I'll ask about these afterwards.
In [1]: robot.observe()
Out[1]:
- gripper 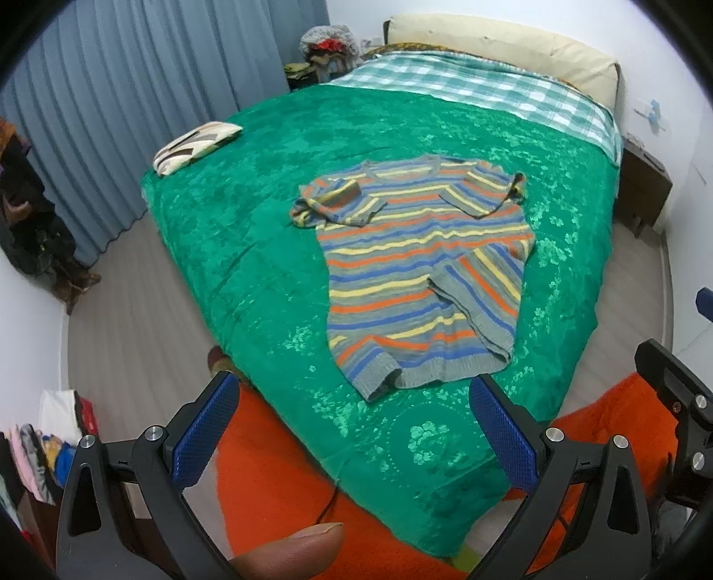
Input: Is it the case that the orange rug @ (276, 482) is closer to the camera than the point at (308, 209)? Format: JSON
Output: {"estimate": true}
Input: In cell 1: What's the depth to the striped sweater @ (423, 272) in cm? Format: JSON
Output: {"estimate_cm": 38.0}
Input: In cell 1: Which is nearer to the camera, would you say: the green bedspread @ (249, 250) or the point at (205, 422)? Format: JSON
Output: {"estimate": "point at (205, 422)"}
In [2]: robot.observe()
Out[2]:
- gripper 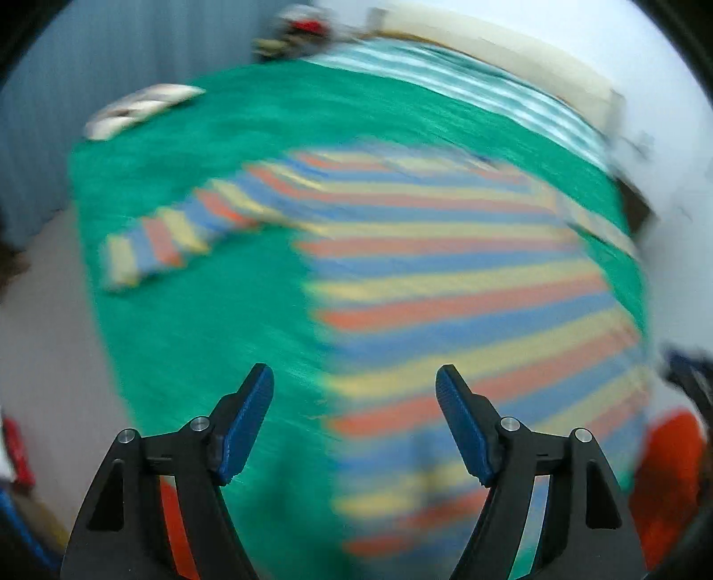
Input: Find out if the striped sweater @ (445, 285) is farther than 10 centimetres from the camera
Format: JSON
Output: {"estimate": true}
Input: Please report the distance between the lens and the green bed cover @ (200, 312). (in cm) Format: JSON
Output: {"estimate_cm": 20.7}
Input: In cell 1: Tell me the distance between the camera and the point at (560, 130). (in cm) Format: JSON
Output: {"estimate_cm": 70.7}
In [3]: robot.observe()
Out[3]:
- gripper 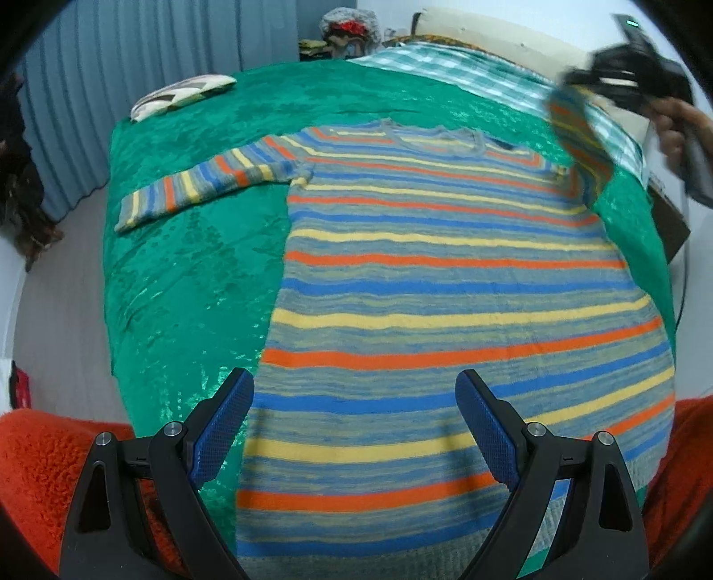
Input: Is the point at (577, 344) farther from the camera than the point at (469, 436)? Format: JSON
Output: {"estimate": true}
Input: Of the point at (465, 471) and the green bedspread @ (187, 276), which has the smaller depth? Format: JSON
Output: {"estimate": "point at (465, 471)"}
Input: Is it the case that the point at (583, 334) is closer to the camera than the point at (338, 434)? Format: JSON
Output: {"estimate": false}
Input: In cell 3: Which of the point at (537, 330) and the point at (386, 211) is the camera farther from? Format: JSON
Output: {"estimate": "point at (386, 211)"}
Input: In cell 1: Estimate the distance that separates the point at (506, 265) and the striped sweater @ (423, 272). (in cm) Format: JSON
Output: {"estimate_cm": 12.1}
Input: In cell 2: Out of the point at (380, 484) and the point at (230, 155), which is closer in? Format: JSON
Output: {"estimate": "point at (380, 484)"}
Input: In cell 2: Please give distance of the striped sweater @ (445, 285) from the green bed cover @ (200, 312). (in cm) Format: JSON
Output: {"estimate_cm": 21.7}
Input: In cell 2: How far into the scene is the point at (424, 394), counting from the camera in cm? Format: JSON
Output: {"estimate_cm": 18.2}
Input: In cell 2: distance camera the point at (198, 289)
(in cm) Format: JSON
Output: {"estimate_cm": 22.0}
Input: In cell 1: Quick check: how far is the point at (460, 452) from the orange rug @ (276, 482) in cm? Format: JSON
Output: {"estimate_cm": 24.6}
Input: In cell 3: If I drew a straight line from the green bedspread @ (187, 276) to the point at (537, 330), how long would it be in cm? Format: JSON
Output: {"estimate_cm": 27.1}
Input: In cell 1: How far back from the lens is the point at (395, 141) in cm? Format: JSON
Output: {"estimate_cm": 66.5}
